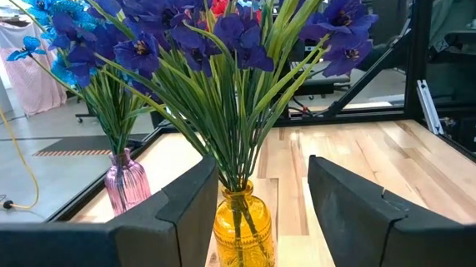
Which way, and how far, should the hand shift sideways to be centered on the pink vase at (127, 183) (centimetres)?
left: 18
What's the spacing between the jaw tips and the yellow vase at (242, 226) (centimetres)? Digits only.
17
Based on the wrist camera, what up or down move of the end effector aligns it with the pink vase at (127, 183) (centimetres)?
down: 17
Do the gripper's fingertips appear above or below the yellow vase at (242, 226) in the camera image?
above
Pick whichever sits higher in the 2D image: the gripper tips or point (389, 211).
the gripper tips
